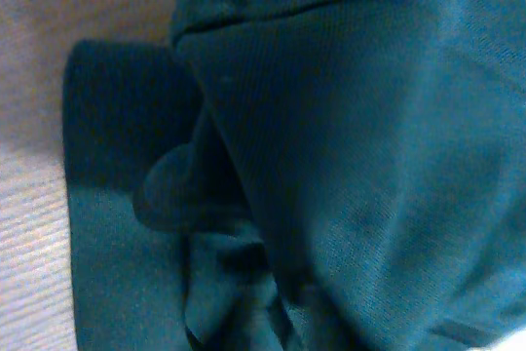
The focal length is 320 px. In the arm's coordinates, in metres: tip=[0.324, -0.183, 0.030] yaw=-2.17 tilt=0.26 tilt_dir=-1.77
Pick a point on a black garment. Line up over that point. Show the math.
Black garment: at (380, 155)
Where the gripper would land: (261, 232)
Error right in the picture ≈ 0.050 m
Error up in the picture ≈ 0.028 m
Picture right, in the arm's axes = (cos(yaw), sin(yaw)) = (cos(-2.17), sin(-2.17)) = (-0.564, -0.826)
Picture up, in the arm's axes = (-sin(yaw), cos(yaw)) = (0.826, -0.564)
Move = error right × picture right + error up × picture up = 0.050 × (-0.564, -0.826) + 0.028 × (0.826, -0.564) = (-0.005, -0.057) m
Target = tip + move = (0.324, -0.183) + (-0.005, -0.057) = (0.319, -0.240) m
Length of the move = √((-0.005)² + (-0.057)²) = 0.057 m
Lined up already (within 0.02 m)? 0.057 ≥ 0.02, so no
